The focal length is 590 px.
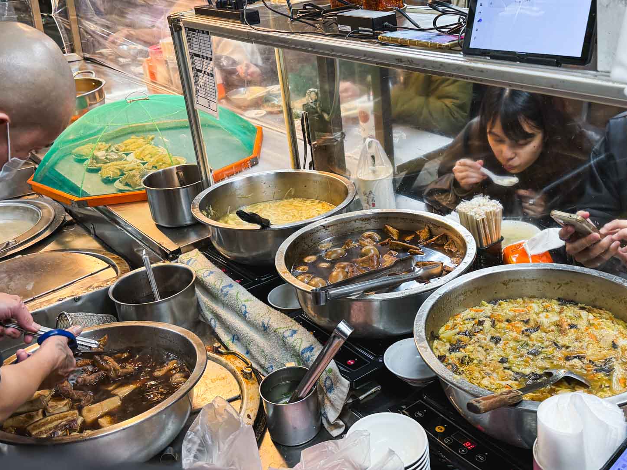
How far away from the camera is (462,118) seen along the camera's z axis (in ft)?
7.59

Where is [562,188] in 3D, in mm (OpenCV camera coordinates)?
(875, -164, 2059)

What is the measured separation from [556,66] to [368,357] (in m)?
0.90

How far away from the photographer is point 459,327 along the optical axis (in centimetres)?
154

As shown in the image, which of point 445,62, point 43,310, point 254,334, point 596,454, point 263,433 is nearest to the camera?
point 596,454

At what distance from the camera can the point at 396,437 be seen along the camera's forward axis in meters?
1.29

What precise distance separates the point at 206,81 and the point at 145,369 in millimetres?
1197

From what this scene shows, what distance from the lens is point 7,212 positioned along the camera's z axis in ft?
11.4

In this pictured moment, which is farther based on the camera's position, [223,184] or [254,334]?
[223,184]

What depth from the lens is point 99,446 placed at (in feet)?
4.64

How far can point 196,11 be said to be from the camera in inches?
95.2

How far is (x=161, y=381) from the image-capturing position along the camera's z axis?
1714 millimetres

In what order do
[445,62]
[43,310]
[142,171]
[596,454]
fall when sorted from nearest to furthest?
[596,454] < [445,62] < [43,310] < [142,171]

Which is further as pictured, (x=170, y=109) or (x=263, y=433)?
(x=170, y=109)

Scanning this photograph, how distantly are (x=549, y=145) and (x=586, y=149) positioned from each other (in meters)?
0.13

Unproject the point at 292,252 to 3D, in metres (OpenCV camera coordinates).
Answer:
(-0.07, 0.06, 1.96)

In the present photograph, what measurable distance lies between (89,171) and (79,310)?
1.09 metres

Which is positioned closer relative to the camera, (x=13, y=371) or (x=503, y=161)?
(x=13, y=371)

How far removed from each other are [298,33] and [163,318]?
3.40 feet

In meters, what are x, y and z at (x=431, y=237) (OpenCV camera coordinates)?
(0.39, 0.01, 1.95)

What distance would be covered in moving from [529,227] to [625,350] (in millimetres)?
663

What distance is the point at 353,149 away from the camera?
255 cm

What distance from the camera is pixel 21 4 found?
5115mm
